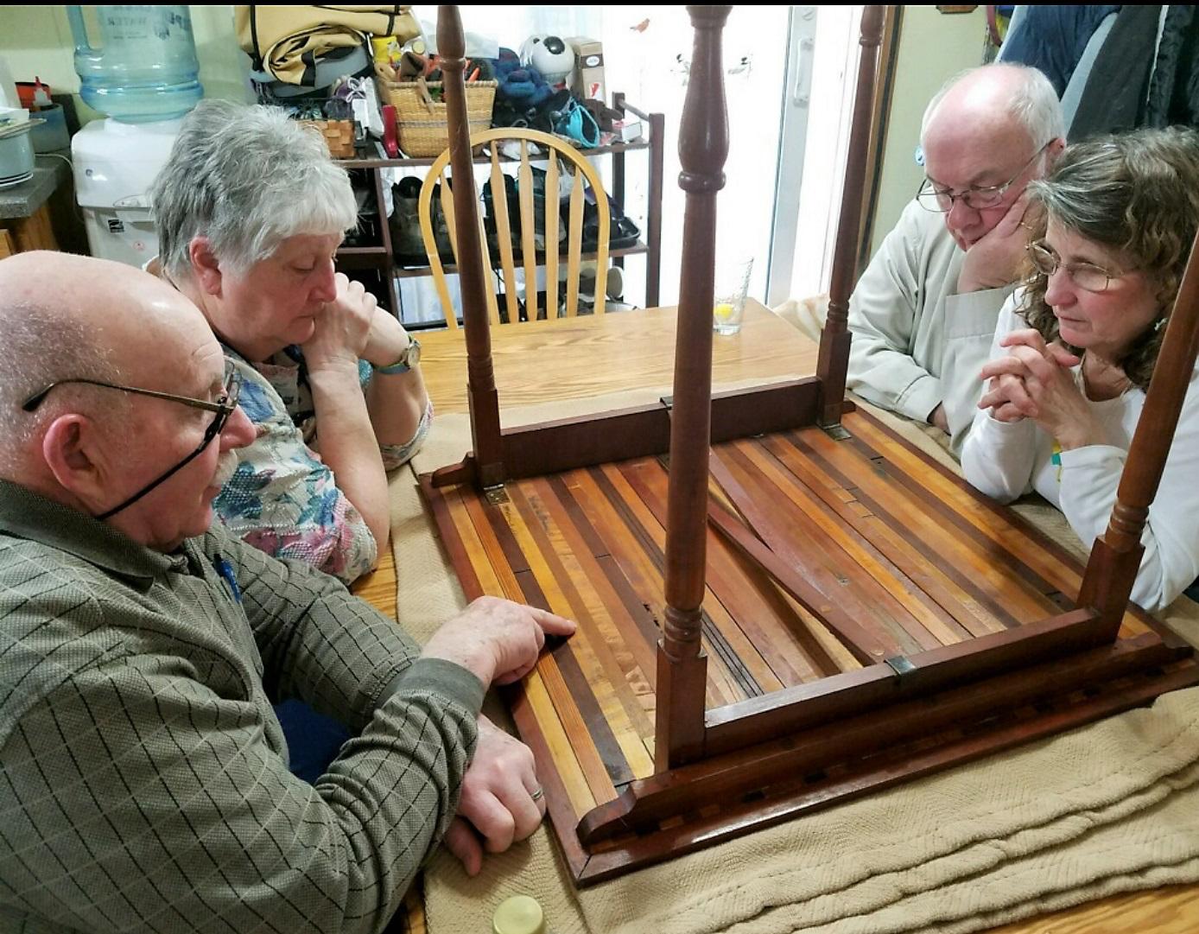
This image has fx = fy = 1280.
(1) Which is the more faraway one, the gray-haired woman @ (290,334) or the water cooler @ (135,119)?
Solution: The farther one is the water cooler.
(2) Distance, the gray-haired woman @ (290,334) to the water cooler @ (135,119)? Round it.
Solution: Estimated: 1.26 meters.
